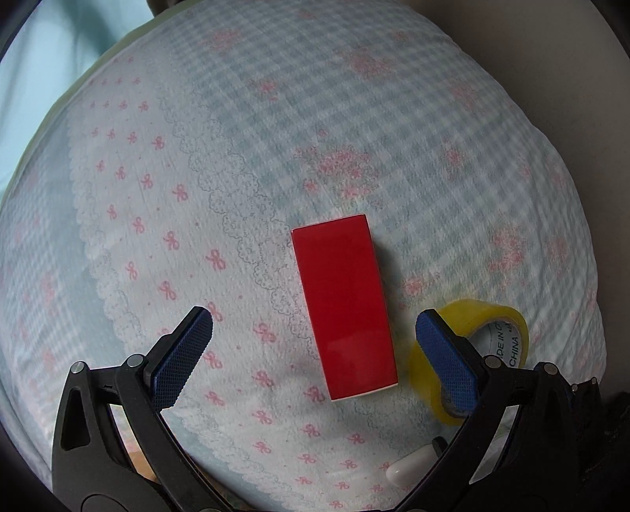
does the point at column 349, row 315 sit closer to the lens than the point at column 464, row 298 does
Yes
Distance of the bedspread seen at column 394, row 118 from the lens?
The camera is separated from the bedspread seen at column 394, row 118 by 0.170 m.
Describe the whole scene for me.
A wrist or hand-held camera looks down past two black gripper fingers with blue pads at a patterned fabric surface. A few small items rest on the fabric, roughly between and beside the fingers. The fabric has pale blue checks, pink flowers and little pink bows.
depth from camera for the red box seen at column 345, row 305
The camera depth at the red box seen at column 345, row 305 is 0.121 m.
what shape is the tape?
A round ring
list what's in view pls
A red box, a roll of yellow tape, a partly hidden white object, patterned fabric and a black gripper with blue pads.
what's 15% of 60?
9
